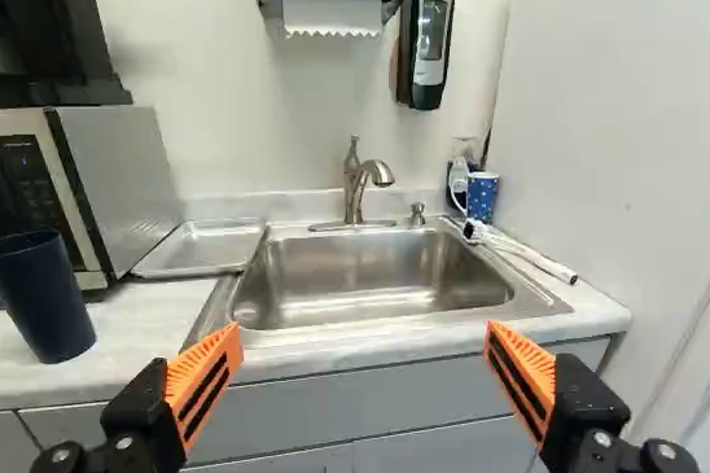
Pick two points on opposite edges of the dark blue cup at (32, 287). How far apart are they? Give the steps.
Real size: about 18.3 cm
Edges: (13, 235), (59, 361)
Size in pixels = sqrt((59 - 13)^2 + (361 - 235)^2) = 134 px
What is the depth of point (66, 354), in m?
0.42
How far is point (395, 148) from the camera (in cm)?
94.1
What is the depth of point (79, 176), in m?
0.48
